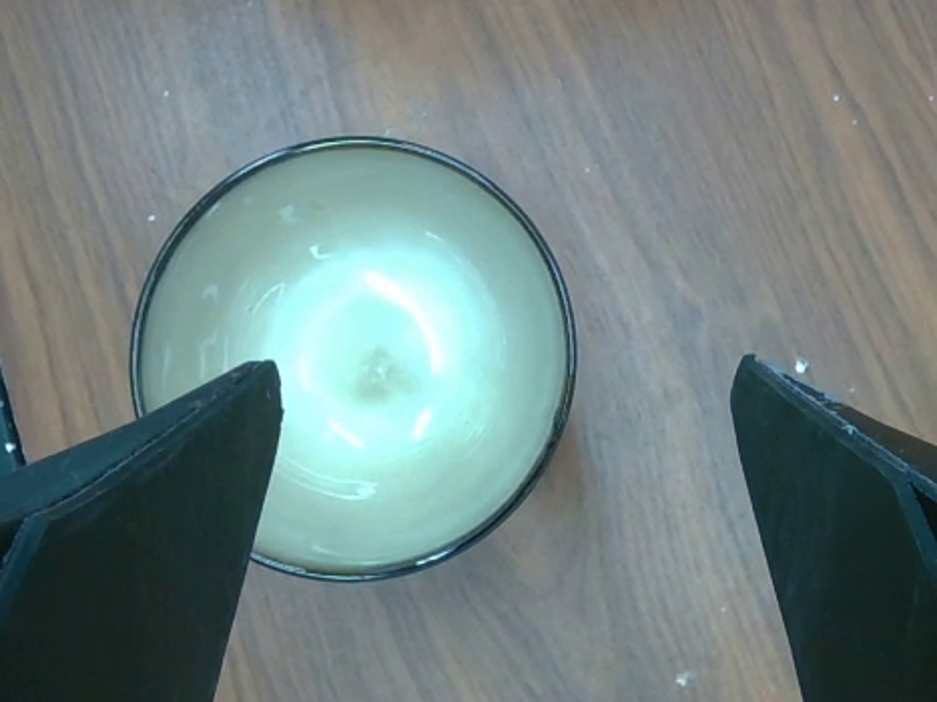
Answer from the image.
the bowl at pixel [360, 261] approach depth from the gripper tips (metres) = 0.103
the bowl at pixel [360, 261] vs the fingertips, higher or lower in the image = higher
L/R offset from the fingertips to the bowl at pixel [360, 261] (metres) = left by 0.052
